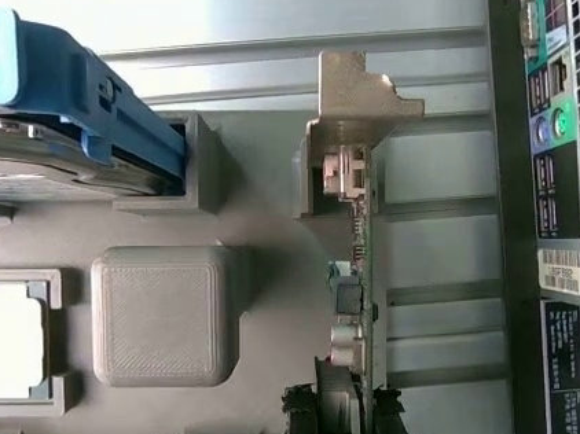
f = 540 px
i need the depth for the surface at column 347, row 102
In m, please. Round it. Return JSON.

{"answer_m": 0.12}

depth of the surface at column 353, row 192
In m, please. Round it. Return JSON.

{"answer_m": 0.15}

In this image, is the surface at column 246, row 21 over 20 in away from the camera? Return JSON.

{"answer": false}

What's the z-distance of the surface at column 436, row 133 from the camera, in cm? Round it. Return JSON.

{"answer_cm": 25}

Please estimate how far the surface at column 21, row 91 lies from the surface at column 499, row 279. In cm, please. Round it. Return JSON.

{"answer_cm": 22}

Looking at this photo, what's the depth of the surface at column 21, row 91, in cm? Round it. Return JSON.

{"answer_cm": 9}

